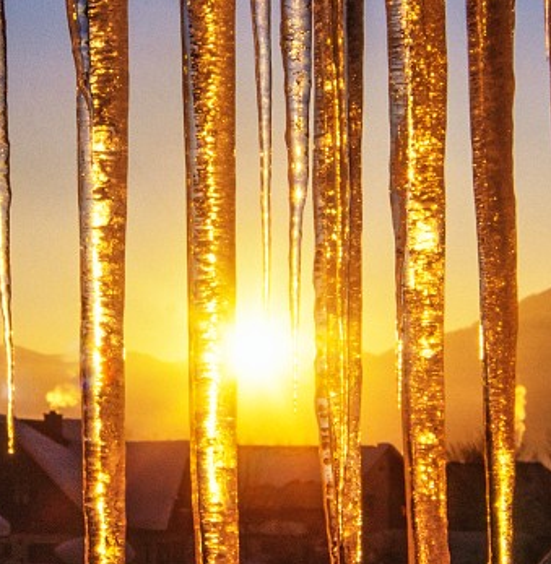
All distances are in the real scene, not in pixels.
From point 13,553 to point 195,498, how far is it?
1715 centimetres

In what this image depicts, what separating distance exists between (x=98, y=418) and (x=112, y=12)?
0.28 m

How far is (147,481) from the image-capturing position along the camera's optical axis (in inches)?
730

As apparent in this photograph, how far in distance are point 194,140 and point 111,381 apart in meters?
0.19

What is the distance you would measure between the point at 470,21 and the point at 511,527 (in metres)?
0.43

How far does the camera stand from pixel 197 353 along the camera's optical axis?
2.76 ft

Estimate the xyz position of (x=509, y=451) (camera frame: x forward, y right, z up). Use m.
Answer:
(0.98, 0.19, -0.14)

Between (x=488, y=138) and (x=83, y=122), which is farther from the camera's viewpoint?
(x=488, y=138)

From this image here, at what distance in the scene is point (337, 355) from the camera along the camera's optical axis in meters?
0.95

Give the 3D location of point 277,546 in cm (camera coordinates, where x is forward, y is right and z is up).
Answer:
(1899, 2, -426)

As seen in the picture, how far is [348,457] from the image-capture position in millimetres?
929

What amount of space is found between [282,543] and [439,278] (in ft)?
60.7

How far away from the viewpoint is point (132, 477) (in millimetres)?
18570

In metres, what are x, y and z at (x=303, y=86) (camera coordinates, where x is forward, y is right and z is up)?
(0.98, 0.02, 0.16)

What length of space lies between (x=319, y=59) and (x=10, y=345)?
1.23 feet

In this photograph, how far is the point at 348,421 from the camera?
0.92 m

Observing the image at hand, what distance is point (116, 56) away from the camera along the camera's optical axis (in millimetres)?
841

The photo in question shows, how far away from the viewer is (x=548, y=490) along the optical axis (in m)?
17.8

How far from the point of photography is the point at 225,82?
2.86 feet

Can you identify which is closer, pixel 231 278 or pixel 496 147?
pixel 231 278

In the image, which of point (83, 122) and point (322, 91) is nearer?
point (83, 122)
